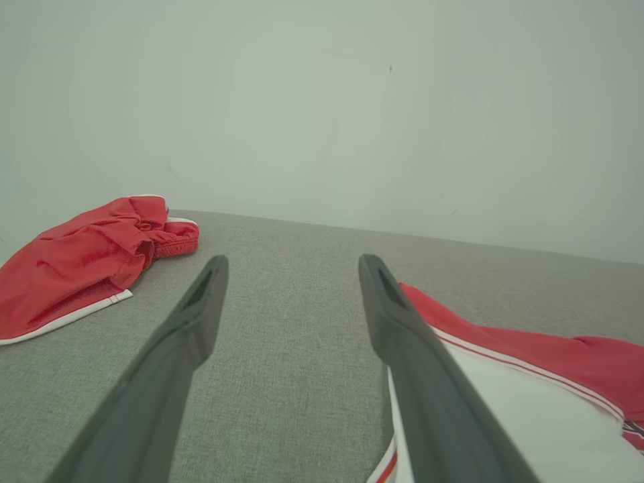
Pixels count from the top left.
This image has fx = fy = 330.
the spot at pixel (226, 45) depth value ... 561mm
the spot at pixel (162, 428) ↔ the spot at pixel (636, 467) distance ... 283mm
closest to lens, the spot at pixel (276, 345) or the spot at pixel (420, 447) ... The spot at pixel (420, 447)
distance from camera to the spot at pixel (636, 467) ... 199mm
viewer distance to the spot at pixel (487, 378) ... 246mm
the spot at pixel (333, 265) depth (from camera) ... 391mm
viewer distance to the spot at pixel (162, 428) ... 60mm
